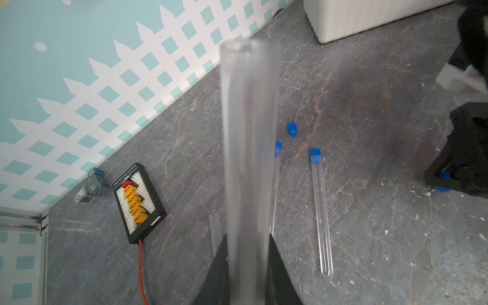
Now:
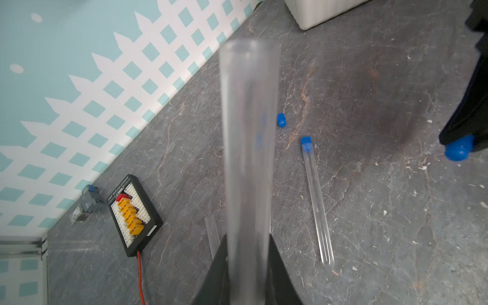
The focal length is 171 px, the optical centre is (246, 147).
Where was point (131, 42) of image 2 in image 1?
[152, 34]
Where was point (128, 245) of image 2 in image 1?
[131, 232]
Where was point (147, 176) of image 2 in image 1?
[153, 166]
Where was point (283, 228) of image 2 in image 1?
[285, 234]
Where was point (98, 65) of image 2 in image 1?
[117, 52]
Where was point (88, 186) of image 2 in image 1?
[94, 169]
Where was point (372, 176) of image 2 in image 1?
[377, 195]
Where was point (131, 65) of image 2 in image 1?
[149, 55]
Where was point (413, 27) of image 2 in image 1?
[430, 56]
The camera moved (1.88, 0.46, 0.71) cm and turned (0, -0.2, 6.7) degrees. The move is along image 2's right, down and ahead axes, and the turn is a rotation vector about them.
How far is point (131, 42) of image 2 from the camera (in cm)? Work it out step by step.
In image 1: (152, 34)
Lens distortion: small, but non-square pixels can throw off triangulation
Depth ≈ 38.4 cm
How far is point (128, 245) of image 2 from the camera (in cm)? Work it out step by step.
In image 1: (131, 232)
Lens distortion: small, but non-square pixels can throw off triangulation
Depth ≈ 29.1 cm
